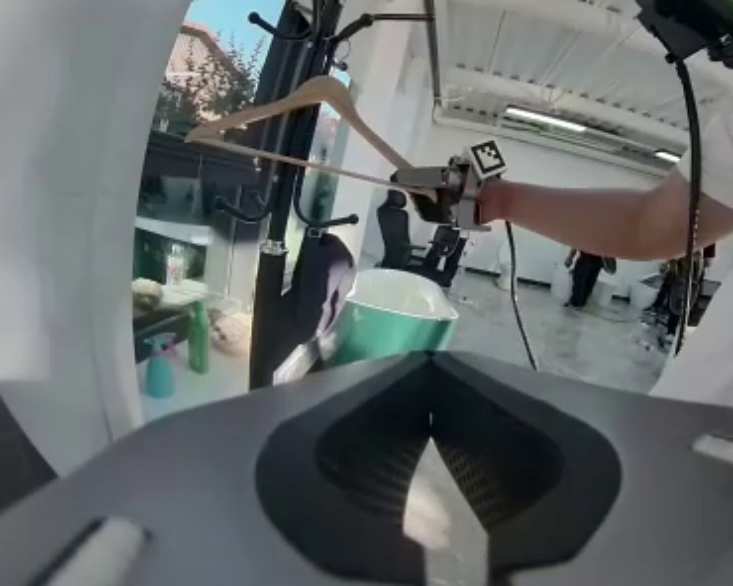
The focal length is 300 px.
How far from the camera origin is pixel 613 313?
3.501m

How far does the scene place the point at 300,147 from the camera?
477 mm

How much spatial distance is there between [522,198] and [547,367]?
7.300 feet

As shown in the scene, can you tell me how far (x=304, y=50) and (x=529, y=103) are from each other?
10.887 feet

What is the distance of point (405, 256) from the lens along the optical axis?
2736mm

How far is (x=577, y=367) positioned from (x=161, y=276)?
2860mm

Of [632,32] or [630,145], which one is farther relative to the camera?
[630,145]

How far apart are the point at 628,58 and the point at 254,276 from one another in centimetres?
336.6

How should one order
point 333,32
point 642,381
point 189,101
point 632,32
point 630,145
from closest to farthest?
point 333,32 → point 189,101 → point 632,32 → point 642,381 → point 630,145

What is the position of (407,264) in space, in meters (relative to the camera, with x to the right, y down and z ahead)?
(0.371, -0.259, 2.776)

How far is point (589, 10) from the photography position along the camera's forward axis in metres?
1.124

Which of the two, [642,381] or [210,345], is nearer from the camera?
[210,345]

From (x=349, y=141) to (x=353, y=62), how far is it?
529 mm

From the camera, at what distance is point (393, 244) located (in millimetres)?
2702

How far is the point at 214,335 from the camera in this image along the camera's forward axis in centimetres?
113.7

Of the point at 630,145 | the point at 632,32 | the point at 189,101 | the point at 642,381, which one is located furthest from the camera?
the point at 630,145

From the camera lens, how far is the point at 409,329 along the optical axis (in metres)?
1.214

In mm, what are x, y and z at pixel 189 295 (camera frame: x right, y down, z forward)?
(-824, 46, 1379)

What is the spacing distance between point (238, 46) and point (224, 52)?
0.236 feet

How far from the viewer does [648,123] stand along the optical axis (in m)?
2.262

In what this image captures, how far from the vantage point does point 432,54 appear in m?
2.542

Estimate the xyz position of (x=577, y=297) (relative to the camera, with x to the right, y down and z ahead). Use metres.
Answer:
(3.018, 0.229, 3.764)

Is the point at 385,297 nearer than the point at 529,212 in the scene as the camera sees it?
No
